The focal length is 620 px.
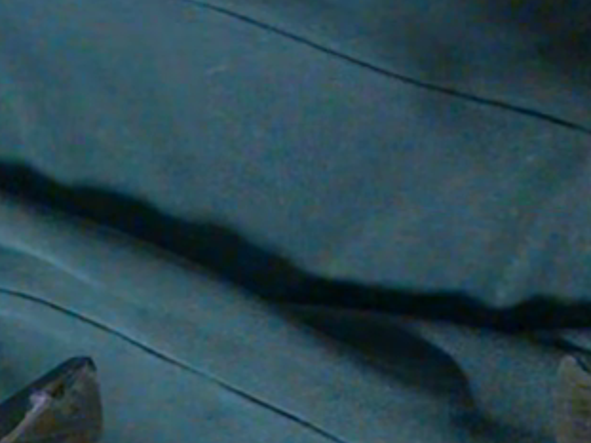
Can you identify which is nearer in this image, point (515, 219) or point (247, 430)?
point (515, 219)

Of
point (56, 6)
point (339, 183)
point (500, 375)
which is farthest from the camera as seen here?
point (56, 6)

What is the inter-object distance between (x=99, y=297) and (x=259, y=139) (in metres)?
0.079

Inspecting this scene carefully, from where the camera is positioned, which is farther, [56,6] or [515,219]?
[56,6]

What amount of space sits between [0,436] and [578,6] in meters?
0.175

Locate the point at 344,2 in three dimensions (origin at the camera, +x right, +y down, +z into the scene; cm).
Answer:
(1.6, -7.0, 19.3)

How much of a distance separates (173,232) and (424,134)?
0.093m

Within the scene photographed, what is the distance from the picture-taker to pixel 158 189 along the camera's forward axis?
0.220 m

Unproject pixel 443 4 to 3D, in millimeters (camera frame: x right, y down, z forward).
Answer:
(46, -67, 184)

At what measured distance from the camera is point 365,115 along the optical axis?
196 millimetres

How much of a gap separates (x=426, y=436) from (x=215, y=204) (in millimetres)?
100

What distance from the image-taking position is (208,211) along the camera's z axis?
215 millimetres

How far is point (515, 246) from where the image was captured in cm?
18.7

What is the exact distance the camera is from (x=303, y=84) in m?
0.200

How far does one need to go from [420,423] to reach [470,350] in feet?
0.082

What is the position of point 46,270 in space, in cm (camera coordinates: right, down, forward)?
(-9.0, 1.8, 22.9)

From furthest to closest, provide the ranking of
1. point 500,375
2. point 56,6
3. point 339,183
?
point 56,6, point 339,183, point 500,375

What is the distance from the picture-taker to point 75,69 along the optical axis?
224mm

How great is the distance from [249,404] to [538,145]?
0.123 m

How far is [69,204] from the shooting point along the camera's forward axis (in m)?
0.231

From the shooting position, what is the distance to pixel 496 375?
6.92 inches

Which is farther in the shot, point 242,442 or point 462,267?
point 242,442

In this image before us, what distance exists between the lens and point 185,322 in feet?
0.674
